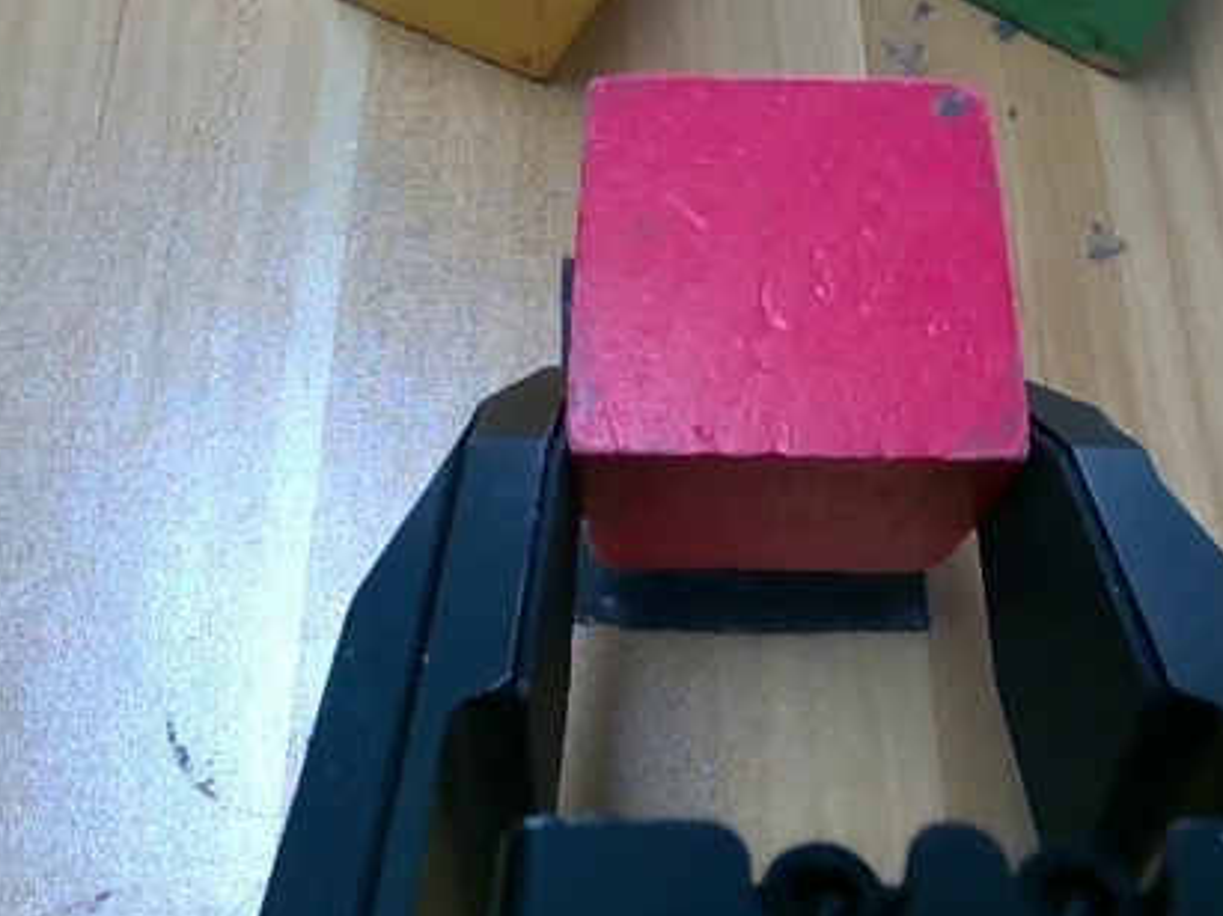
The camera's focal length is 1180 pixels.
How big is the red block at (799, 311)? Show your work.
Actual size ≈ 5.1 cm
Edges: (796, 566), (803, 81)
Size in pixels = √((803 − 796)² + (566 − 81)²) = 485 px
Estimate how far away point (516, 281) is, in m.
0.172
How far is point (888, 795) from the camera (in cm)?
14.6
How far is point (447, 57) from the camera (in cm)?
18.8
